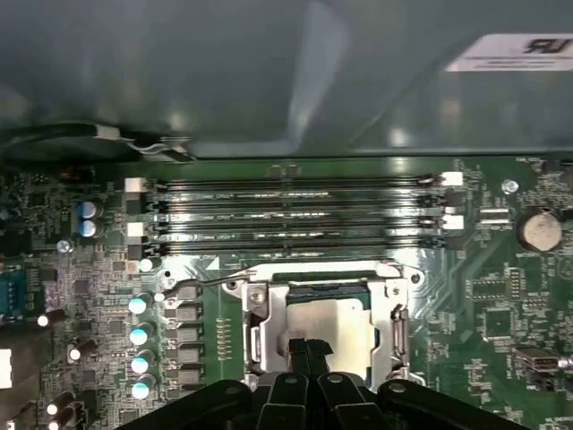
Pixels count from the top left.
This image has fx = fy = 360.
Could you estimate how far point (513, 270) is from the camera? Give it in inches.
I'd say 7.3 inches.
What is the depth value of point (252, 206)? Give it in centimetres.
Looks like 17.8 centimetres.
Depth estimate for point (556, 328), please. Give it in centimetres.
Somewhere near 18.8 centimetres.
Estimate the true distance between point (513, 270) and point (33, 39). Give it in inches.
Best guess: 8.5 inches.
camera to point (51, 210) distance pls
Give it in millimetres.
I'd estimate 175 millimetres.
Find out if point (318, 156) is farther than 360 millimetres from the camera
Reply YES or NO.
NO.
